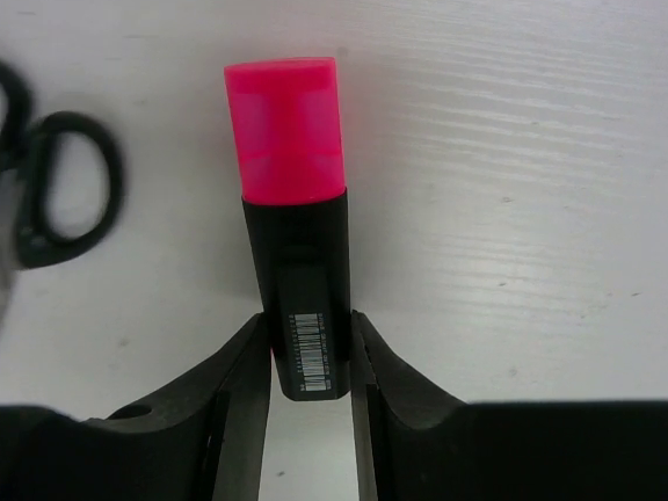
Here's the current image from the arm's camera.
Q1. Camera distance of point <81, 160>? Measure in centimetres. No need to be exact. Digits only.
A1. 14

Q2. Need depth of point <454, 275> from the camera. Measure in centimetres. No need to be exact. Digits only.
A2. 15

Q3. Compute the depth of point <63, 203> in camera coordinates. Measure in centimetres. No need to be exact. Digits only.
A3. 15

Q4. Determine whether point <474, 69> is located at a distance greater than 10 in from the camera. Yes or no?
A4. no

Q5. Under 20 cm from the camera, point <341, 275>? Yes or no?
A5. yes

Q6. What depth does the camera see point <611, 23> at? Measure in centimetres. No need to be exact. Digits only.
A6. 12

